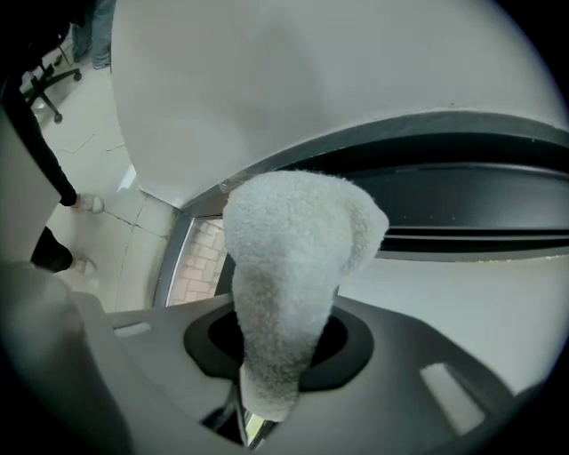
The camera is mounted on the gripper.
> Give a pixel on the white fluffy cloth, and its distance along the optical axis in inches.
column 299, row 257, 2.3 in
> Give the depth of pixel column 287, row 161 relative to the camera. In inches, please.
roughly 5.0 in
> Depth comparison between pixel column 309, row 155 and pixel column 371, row 311: which is farther?
pixel column 309, row 155
